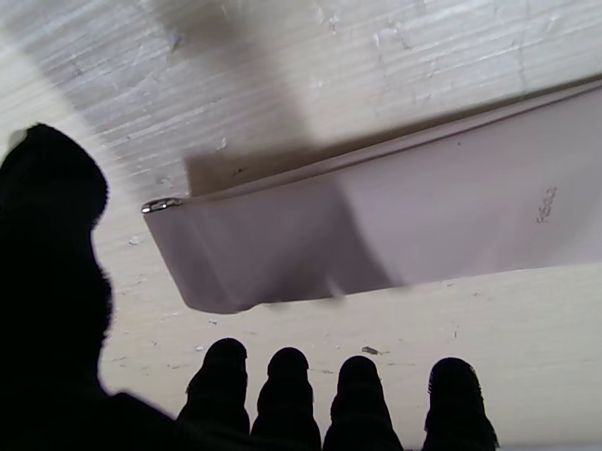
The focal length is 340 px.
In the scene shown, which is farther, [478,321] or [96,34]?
[478,321]

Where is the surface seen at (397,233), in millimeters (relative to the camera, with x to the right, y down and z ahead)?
(39, 3, 139)

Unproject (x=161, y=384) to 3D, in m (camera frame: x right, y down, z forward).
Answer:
(-0.135, 0.153, 0.325)

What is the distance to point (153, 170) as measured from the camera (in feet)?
0.484

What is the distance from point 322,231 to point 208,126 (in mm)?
60

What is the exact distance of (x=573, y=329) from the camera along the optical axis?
0.208m

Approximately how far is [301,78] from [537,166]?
0.278ft

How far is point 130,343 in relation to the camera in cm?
26.8

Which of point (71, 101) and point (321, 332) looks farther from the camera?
point (321, 332)

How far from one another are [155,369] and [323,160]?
0.265 m

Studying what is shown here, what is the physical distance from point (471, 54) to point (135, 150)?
5.01 inches

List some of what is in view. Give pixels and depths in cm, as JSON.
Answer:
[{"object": "pouch", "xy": [414, 226], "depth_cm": 13.5}]

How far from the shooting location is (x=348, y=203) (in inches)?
5.12

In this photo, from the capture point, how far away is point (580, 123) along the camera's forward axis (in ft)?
0.355

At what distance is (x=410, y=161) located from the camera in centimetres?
11.9

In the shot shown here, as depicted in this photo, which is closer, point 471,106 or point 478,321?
point 471,106

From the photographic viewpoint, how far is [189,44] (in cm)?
11.1

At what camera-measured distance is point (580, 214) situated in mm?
130
